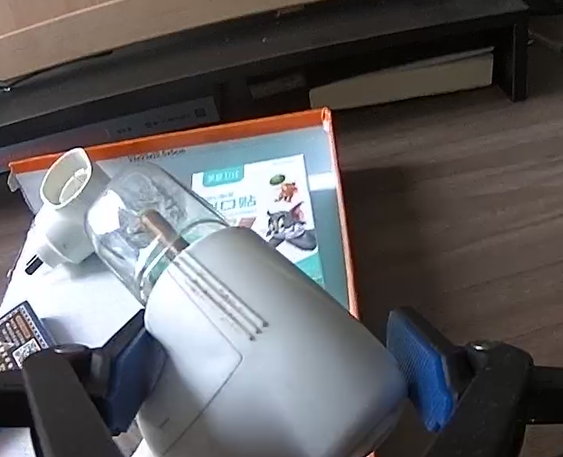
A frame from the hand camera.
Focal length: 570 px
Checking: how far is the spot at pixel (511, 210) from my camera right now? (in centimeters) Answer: 32.5cm
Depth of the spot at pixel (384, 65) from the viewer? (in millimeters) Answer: 396mm
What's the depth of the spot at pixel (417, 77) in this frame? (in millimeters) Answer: 405mm
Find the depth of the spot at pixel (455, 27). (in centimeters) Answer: 35.6cm
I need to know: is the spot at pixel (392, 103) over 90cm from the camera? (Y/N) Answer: N
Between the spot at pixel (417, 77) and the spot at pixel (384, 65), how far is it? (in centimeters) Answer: 2.9cm
